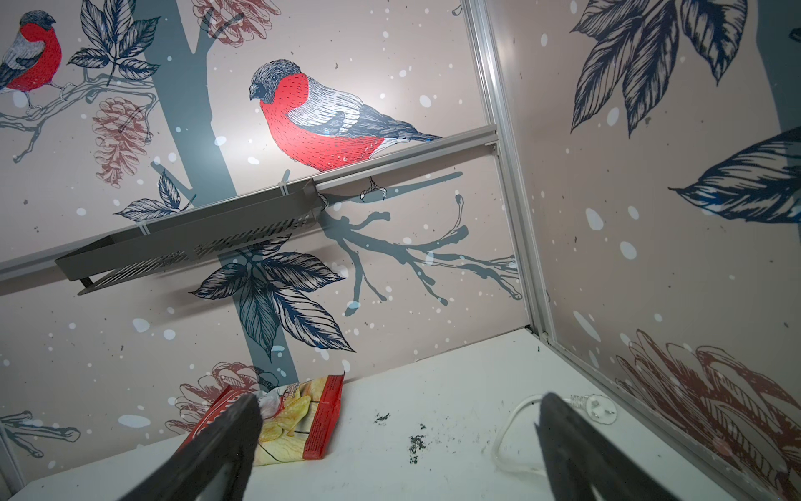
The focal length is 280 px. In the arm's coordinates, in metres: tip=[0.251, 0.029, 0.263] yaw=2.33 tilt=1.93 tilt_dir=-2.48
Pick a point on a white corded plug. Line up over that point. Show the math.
White corded plug: at (599, 408)
Spot straight below the gripper: below the image
Offset right in the image ≈ 0.212 m
Offset up in the image ≈ 0.251 m
Image right, in the arm's axes = (cos(yaw), sin(yaw)) = (cos(2.33), sin(2.33)) = (-0.688, 0.725)
Image up, in the arm's axes = (-sin(yaw), cos(yaw)) = (-0.725, -0.688)
Move = offset right × image right + offset up × image up = 0.212 × (-0.688, 0.725) + 0.251 × (-0.725, -0.688) = (-0.328, -0.019) m
New position = tip + move = (0.251, 0.029) + (-0.328, -0.019) = (-0.077, 0.010) m
Distance to move = √((-0.328)² + (-0.019)²) = 0.329 m
Already lined up (within 0.02 m)? 0.329 ≥ 0.02, so no
